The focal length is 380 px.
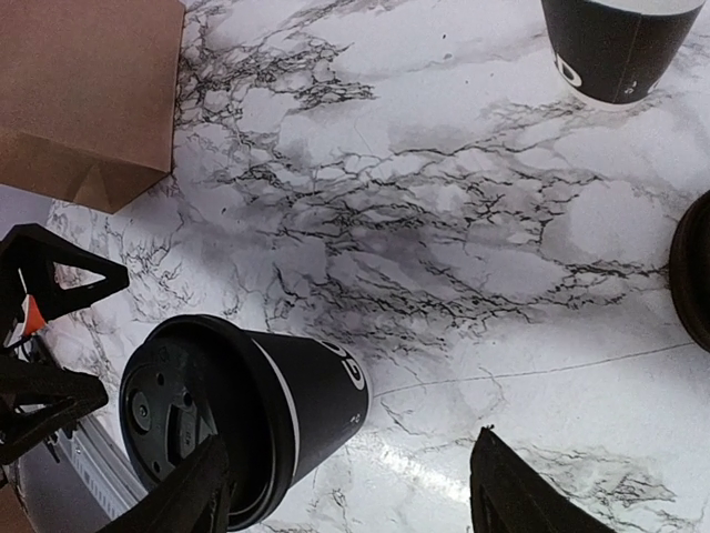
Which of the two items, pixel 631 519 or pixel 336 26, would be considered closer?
pixel 631 519

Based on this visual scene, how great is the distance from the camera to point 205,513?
7.7 centimetres

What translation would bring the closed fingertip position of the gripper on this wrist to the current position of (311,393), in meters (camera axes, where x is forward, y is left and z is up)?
(0.051, 0.015, 0.001)

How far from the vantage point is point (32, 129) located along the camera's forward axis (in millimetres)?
213

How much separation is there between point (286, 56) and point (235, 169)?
10.5cm

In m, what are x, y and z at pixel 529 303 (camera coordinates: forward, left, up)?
(0.182, -0.095, -0.021)

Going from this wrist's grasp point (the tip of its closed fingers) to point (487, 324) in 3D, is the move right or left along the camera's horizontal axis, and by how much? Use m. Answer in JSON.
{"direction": "right", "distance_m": 0.073}

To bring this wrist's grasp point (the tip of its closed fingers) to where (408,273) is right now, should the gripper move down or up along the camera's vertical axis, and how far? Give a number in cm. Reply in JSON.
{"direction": "up", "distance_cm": 4.6}

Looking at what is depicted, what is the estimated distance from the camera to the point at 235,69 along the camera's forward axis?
0.313 m

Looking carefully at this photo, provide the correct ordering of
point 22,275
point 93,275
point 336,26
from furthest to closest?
point 93,275, point 336,26, point 22,275

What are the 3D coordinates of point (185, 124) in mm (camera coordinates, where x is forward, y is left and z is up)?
(335, 156, 135)

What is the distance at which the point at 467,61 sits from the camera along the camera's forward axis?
0.698ft

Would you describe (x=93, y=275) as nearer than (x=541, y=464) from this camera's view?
No

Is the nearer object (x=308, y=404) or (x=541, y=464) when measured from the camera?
(x=308, y=404)

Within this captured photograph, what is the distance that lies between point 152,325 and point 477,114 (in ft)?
1.030

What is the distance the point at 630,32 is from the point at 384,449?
0.240 metres

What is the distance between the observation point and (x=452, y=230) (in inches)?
8.12

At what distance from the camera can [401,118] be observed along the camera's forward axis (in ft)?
0.753

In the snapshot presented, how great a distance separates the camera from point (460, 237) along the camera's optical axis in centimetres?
20.3

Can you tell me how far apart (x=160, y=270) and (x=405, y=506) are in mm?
277

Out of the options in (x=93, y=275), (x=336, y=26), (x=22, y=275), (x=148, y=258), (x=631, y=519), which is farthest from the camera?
(x=93, y=275)

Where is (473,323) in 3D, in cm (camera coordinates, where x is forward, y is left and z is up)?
(19.4, -6.7, -3.2)

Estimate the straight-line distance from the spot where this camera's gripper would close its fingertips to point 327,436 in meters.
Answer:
0.064

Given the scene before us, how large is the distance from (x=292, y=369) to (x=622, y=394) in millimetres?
163

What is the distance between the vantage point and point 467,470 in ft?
0.597

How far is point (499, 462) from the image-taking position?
2.96 inches

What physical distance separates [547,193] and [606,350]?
8.8cm
